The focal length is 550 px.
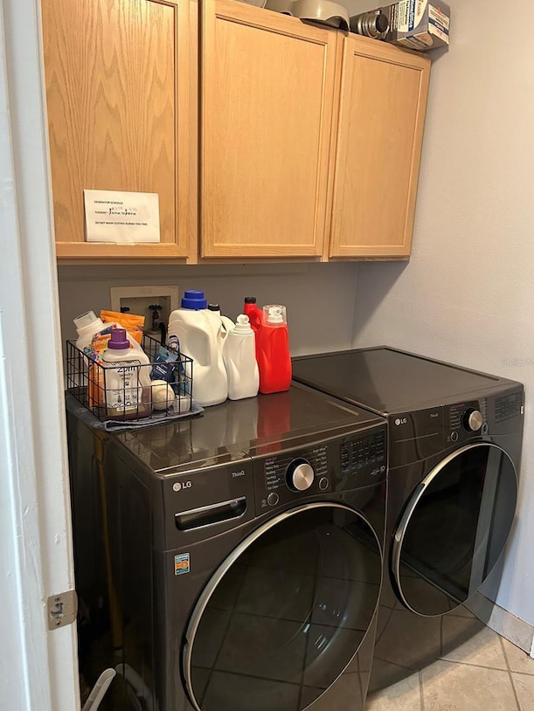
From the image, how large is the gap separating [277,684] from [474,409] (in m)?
0.91

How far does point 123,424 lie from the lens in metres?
1.28

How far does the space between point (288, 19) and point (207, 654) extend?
1630 millimetres

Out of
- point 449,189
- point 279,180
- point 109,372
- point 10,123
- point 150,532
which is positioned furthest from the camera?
point 449,189

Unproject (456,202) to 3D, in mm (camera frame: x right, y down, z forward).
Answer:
(658, -532, 1913)

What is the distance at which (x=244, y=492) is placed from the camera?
3.76 ft

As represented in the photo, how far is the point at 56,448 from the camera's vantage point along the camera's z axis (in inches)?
28.4

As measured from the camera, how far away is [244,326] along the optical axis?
4.96 feet

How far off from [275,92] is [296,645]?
1.47m

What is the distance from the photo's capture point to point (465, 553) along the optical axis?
5.73 ft

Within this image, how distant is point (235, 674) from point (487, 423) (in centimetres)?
99

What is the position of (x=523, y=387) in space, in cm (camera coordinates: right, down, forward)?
(83, 10, 178)

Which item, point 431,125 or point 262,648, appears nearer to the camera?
point 262,648

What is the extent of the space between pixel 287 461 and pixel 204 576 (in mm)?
292

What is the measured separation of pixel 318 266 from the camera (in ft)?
7.22

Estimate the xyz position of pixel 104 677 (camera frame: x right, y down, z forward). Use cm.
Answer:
(-41, 80, 136)

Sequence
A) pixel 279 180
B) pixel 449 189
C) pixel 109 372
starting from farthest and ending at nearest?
1. pixel 449 189
2. pixel 279 180
3. pixel 109 372

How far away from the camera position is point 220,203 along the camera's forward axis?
60.8 inches

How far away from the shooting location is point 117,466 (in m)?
1.21

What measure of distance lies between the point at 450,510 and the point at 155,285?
116 centimetres

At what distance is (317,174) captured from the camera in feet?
5.63

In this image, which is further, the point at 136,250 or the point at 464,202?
the point at 464,202
